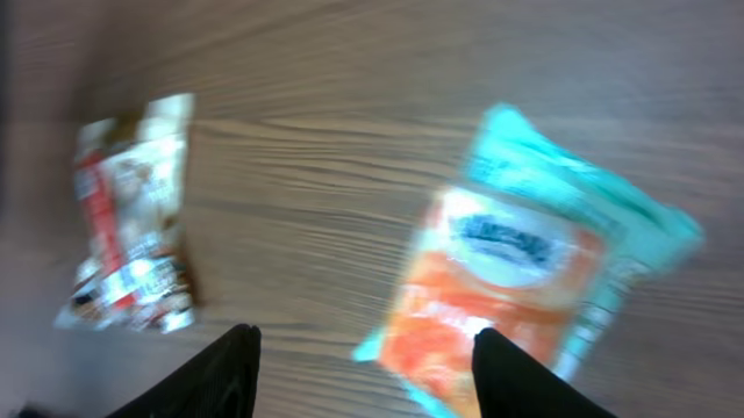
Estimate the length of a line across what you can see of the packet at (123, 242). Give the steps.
Physical span ≈ 21.1 cm
Endpoints: (123, 115), (124, 325)
Span in the image = sqrt((124 - 123)^2 + (325 - 115)^2) = 210 px
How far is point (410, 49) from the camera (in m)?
0.263
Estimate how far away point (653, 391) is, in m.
0.206
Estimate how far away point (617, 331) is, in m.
0.213
